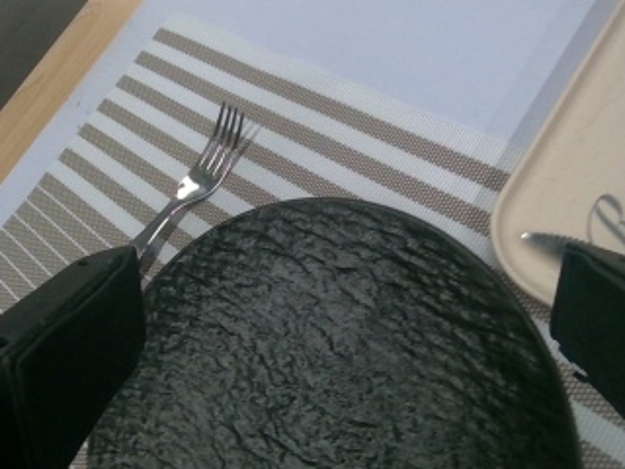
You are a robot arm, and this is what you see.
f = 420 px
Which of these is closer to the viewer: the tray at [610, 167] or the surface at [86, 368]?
The surface at [86, 368] is closer.
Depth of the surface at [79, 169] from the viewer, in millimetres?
Approximately 290mm.
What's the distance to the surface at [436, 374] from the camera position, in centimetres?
Around 17.8cm.
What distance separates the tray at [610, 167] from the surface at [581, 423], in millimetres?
112mm or so.
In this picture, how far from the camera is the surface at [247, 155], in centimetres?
The camera is 25.4cm from the surface at [247, 155].
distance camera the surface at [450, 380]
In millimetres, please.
Its depth is about 175mm.
